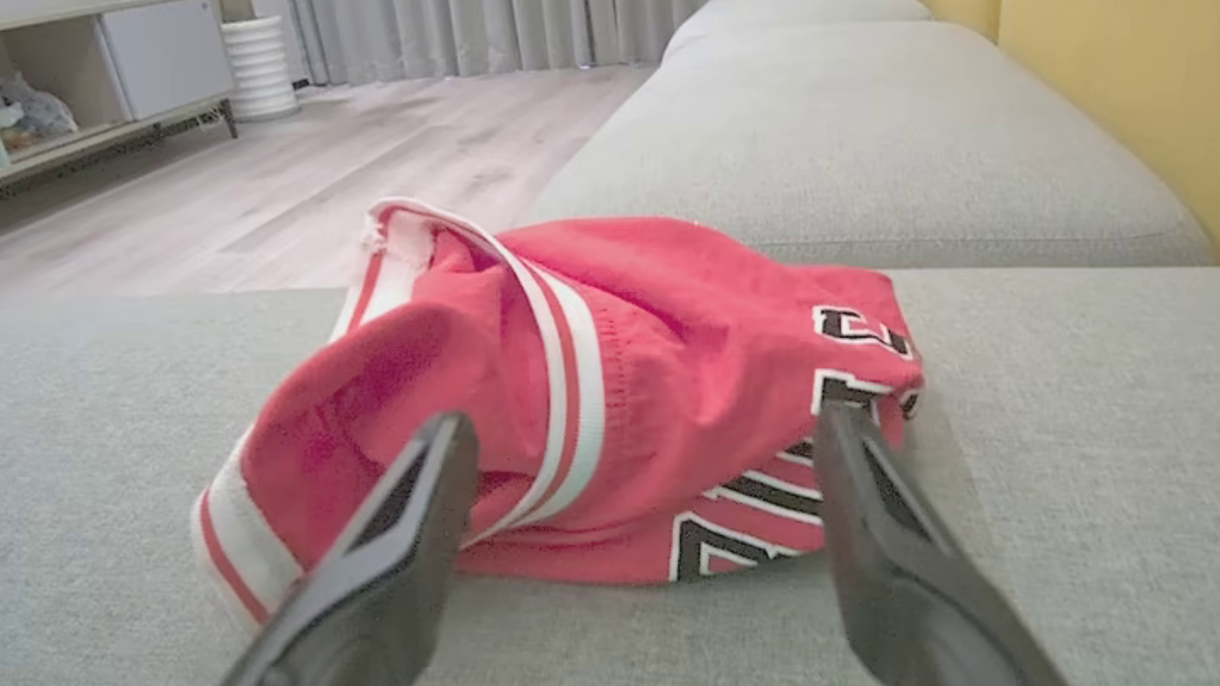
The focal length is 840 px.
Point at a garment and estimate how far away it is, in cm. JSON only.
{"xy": [643, 354], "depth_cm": 21.9}
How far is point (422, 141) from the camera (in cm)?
261.5
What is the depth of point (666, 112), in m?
0.918
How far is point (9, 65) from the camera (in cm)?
245.8
